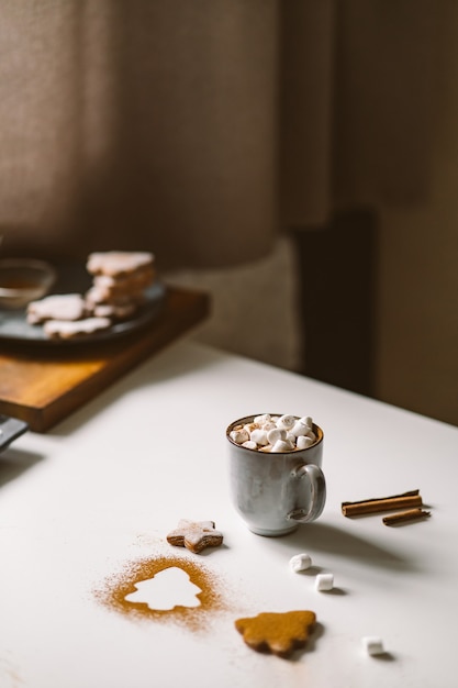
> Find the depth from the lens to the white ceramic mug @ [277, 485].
118.2cm
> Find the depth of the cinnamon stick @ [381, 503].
124.9cm
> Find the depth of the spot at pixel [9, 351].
155.8cm
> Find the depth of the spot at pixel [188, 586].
114.9cm
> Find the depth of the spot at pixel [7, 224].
169.8cm
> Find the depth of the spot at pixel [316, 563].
117.8cm
